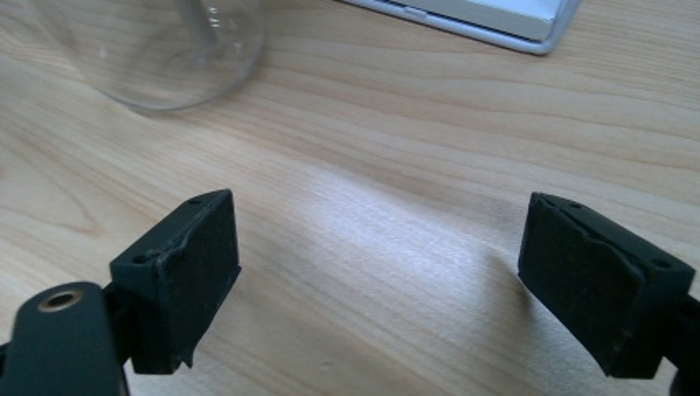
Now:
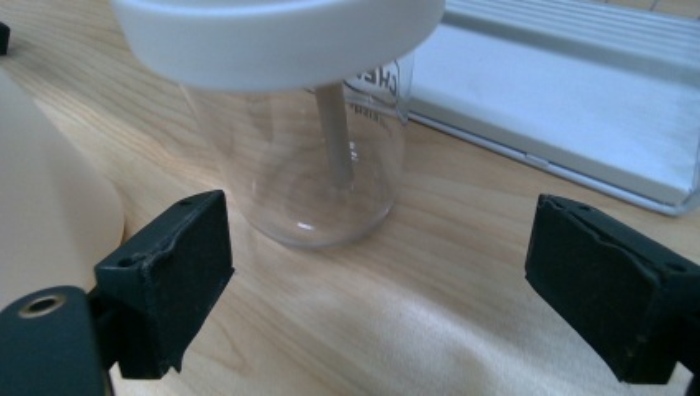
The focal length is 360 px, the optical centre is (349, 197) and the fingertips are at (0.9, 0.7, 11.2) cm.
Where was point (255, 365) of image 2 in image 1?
[107, 226]
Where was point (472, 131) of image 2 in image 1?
out of view
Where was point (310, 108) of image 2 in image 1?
out of view
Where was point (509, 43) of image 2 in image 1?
out of view
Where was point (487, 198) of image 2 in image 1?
[364, 54]
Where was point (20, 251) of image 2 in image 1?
out of view
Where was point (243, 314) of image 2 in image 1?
[97, 182]
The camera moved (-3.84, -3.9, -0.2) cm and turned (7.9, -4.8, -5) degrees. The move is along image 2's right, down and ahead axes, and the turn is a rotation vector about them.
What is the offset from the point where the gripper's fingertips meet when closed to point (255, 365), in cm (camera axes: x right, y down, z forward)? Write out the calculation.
Same point in image 1: (107, 226)
Lens distortion: small
With the camera's turn undone = (107, 226) rotated by (-7.9, 4.8, 5) degrees = (141, 255)
Parallax in x = 141 - 255 = -114 px
Pixels from centre = 141 - 349 = -208 px
Depth = (focal length * move right - pixels from centre * move ahead) / parallax = (360 * (-3.84) - (-208) * (-0.2)) / (-114) = (-1382.4 - 41.6) / (-114) = -1424 / (-114) = 12.5 cm
Right of the camera = (x - centre x) * depth / focal length = (255 - 349) * 12.5 / 360 = -3.3 cm
Down from the camera = (y - centre y) * depth / focal length = (365 - 197) * 12.5 / 360 = 5.8 cm
From the fingertips = (right, down, depth) - fingertips = (-3.3, 5.8, 12.5) - (0.9, 0.7, 11.2) = (-4.2, 5.1, 1.3) cm
If I closed now, would that point be between the fingertips? no
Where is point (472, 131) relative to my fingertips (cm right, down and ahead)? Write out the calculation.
Same point in image 1: out of view, so can't triangulate
Depth by eye ≈ 17.6 cm
Right of the camera = (x - centre x) * depth / focal length = (472 - 349) * 17.6 / 360 = 6.0 cm
Down from the camera = (y - centre y) * depth / focal length = (131 - 197) * 17.6 / 360 = -3.2 cm
From the fingertips = (right, down, depth) - fingertips = (6.0, -3.2, 17.6) - (0.9, 0.7, 11.2) = (5.1, -3.9, 6.4) cm
If I closed now, would that point be between the fingertips? no
